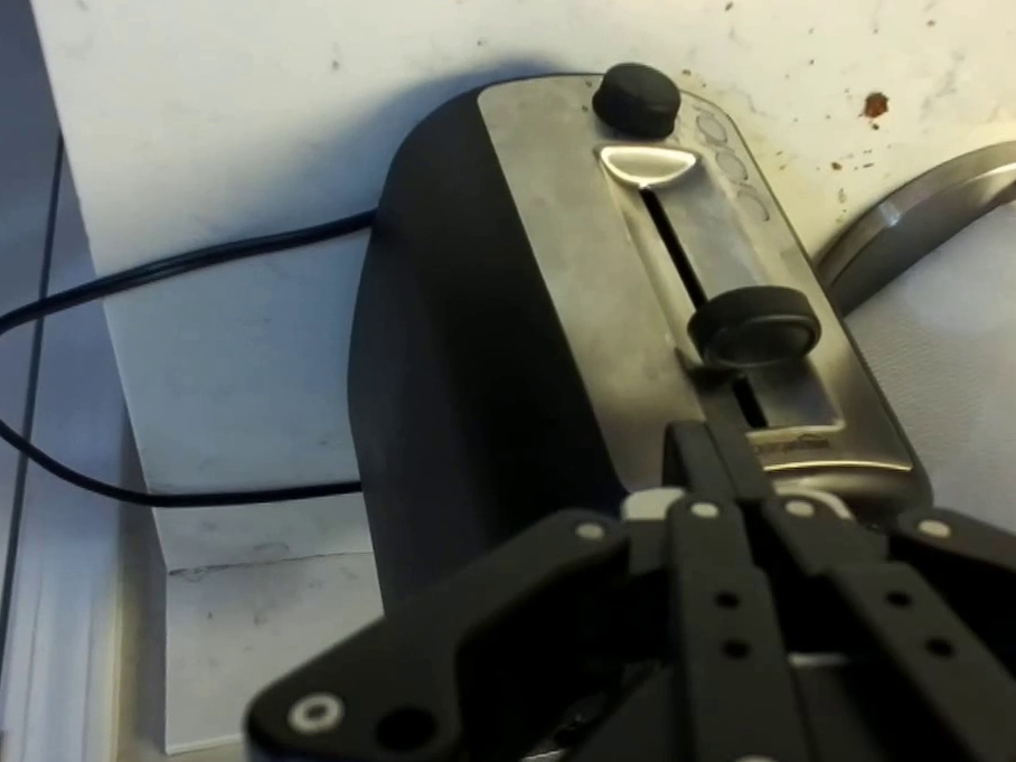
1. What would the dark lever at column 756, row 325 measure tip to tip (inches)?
About 1.3 in
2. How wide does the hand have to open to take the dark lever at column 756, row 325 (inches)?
About 0.9 in
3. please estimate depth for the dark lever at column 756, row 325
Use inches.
About 8.2 in
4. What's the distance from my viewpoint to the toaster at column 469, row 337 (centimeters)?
About 24.0 cm
